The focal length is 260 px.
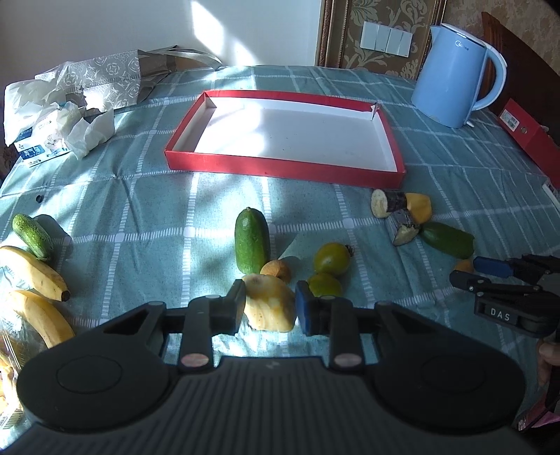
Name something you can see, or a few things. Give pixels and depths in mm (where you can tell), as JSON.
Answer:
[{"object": "yellow pineapple chunk", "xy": [270, 308], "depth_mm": 132}, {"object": "small brown fruit", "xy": [275, 270]}, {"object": "small cucumber", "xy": [32, 235]}, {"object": "empty red tray", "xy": [280, 165], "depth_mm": 304}, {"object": "red box", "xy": [529, 137]}, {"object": "blue kettle", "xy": [455, 70], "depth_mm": 379}]

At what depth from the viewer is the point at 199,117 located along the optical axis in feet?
1.33

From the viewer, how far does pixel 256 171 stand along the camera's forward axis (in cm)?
31.8

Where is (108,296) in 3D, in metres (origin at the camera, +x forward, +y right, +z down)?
(0.226, -0.169, 0.077)

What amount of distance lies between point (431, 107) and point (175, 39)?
28.91 inches

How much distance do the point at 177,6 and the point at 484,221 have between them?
898mm

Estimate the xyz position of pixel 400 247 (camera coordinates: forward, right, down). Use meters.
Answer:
(0.278, 0.151, 0.029)

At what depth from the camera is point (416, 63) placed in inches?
25.39

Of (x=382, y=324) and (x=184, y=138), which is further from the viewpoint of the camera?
(x=184, y=138)

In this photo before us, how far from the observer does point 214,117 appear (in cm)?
41.2

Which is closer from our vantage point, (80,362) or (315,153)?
(80,362)

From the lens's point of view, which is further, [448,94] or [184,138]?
[448,94]

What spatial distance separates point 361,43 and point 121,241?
776 mm

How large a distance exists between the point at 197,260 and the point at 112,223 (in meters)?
0.13

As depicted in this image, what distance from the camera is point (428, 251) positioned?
0.28 meters

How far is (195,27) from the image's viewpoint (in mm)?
595

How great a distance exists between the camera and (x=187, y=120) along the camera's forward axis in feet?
1.20

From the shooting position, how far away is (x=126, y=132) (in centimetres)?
39.3
